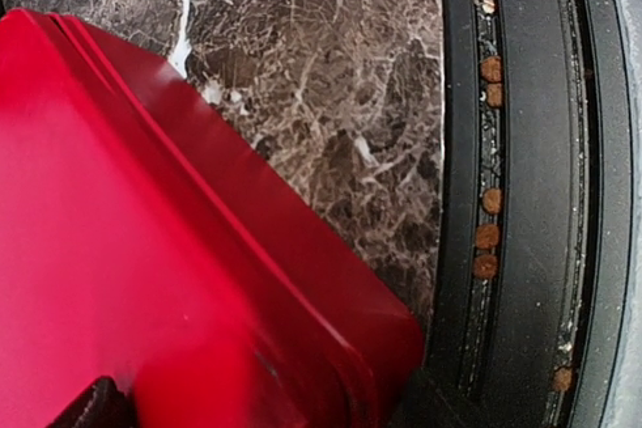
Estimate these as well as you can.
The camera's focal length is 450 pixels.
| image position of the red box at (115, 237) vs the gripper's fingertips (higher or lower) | higher |
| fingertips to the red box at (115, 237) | 0.034 meters to the left, 0.033 meters up, 0.017 meters forward |
